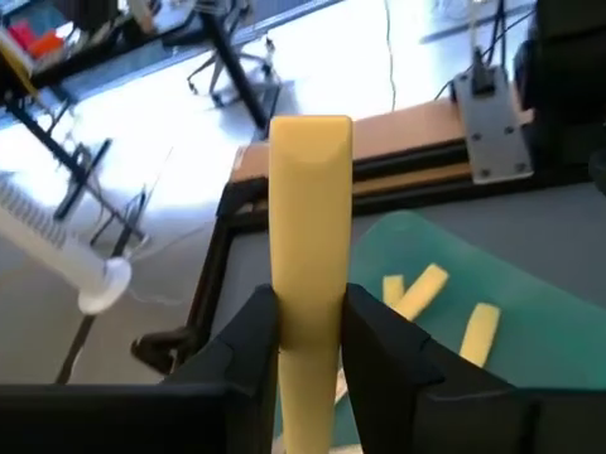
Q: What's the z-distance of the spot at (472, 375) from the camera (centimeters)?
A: 6.3
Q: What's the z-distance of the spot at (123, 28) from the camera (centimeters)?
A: 154.2
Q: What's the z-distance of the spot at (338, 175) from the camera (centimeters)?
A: 9.0
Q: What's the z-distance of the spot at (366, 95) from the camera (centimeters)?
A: 210.0
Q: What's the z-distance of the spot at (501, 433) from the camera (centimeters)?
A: 4.6
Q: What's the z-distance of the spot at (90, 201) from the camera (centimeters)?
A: 236.9
